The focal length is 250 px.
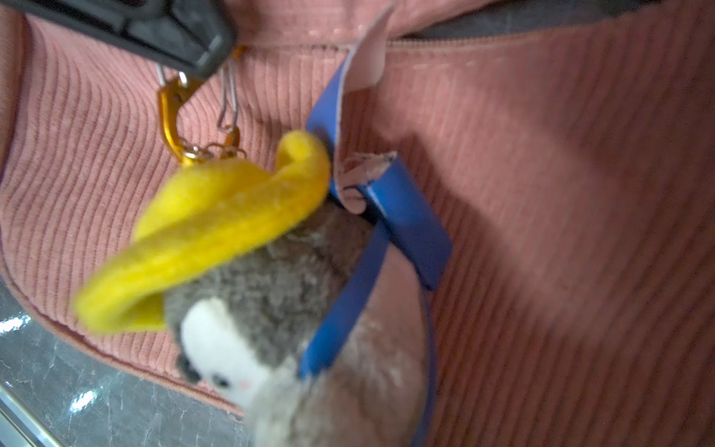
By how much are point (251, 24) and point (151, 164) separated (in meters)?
0.062

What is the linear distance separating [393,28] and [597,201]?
0.217 feet

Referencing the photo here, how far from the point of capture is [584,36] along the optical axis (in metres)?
0.063

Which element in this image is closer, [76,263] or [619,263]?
[619,263]

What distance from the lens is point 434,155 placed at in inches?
2.73

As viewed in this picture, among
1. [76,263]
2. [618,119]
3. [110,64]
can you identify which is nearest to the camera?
[618,119]

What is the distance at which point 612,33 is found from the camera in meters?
0.062

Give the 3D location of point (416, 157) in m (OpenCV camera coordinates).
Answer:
(0.018, -0.016, 0.071)

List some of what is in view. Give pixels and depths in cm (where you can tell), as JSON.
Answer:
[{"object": "gold clip", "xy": [170, 112], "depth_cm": 7.2}, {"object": "blue-and-yellow toy charm", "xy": [231, 216]}]

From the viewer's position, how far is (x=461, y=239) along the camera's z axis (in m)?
0.073

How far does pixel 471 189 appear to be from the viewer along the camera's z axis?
0.069 meters

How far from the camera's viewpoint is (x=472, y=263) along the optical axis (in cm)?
7.4

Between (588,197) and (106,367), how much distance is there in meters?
0.226

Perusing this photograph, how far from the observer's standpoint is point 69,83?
95mm

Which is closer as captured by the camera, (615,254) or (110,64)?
(615,254)

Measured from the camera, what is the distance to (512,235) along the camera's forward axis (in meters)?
0.068

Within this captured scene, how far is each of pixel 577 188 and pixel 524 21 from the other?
47mm

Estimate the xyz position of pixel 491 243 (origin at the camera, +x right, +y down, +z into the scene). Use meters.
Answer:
(0.039, 0.007, 0.070)
